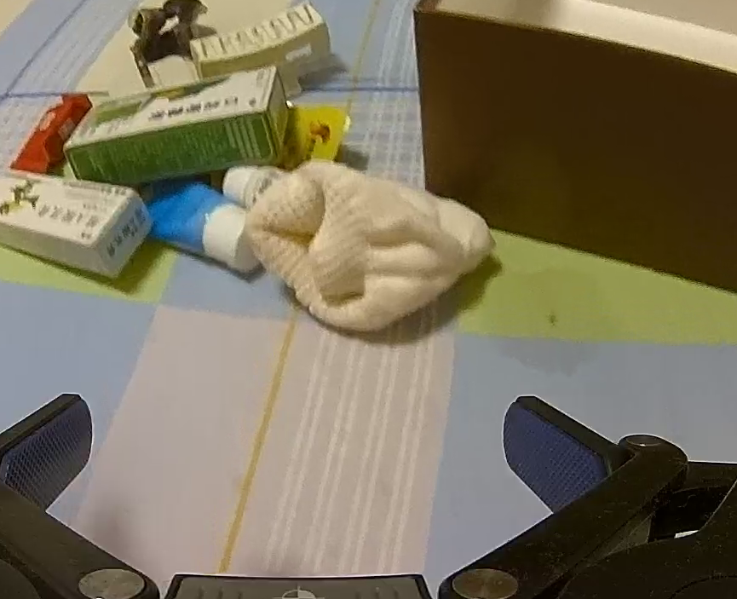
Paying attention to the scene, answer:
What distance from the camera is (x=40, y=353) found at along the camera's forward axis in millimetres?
300

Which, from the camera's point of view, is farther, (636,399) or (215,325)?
(215,325)

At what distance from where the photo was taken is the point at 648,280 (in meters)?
0.294

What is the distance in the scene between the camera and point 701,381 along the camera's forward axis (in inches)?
10.30

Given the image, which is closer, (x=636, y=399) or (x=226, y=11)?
(x=636, y=399)

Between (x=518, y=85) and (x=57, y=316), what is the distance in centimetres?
25.6

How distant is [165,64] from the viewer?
393 millimetres

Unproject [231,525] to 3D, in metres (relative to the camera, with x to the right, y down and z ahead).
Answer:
(-0.054, 0.093, 0.246)

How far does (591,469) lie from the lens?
9.9cm

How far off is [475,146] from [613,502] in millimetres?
225

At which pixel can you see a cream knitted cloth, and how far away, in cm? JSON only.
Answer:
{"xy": [368, 248], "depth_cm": 26.7}

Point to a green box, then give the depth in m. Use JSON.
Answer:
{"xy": [176, 137], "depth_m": 0.309}

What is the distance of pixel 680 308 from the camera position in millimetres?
284

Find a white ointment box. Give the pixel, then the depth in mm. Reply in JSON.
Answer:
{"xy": [57, 227], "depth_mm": 301}

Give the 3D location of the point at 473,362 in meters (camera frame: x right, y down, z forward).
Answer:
(0.047, 0.028, 0.280)

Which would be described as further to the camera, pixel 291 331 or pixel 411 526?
pixel 291 331

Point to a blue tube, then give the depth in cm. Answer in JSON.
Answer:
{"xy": [198, 222], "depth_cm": 30.9}

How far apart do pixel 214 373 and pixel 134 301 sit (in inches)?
2.58

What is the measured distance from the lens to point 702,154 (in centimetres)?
22.9

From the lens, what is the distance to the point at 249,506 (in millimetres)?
250

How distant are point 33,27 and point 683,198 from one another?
0.558 m
